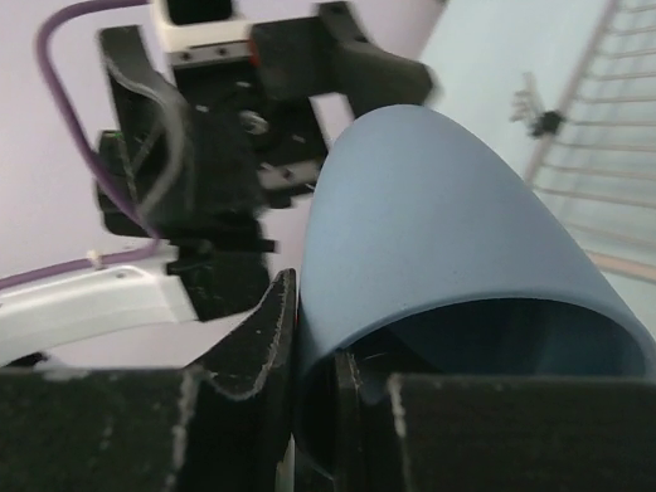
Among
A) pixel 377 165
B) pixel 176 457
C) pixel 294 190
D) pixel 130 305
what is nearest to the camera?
pixel 176 457

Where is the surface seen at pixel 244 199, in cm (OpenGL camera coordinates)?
(-4.2, 2.3, -24.5)

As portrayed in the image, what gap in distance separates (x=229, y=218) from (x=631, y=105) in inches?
15.35

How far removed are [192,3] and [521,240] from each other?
0.254 meters

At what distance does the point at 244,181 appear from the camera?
24.6cm

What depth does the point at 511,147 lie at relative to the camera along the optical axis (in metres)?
0.563

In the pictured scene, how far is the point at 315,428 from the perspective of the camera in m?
0.102

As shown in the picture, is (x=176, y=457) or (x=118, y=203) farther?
(x=118, y=203)

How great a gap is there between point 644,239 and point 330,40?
0.310 meters

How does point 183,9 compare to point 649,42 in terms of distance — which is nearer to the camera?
point 183,9

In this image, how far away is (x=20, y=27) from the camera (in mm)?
617

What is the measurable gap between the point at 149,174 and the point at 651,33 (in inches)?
19.71

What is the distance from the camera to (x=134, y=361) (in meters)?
0.804

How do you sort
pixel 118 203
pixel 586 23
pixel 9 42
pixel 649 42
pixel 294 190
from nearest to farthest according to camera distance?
pixel 294 190
pixel 118 203
pixel 649 42
pixel 586 23
pixel 9 42

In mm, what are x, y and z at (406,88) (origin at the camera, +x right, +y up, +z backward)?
(32, 65, -201)

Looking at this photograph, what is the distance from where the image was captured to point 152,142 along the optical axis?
21.5 centimetres

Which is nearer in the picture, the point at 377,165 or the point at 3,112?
the point at 377,165

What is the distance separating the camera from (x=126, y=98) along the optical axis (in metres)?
0.229

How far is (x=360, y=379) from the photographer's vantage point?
0.239 feet

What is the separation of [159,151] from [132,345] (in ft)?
2.166

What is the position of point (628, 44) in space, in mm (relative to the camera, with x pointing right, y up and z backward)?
(303, 203, -488)

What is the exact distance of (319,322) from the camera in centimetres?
10.0

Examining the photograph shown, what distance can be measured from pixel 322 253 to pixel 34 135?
0.687 meters
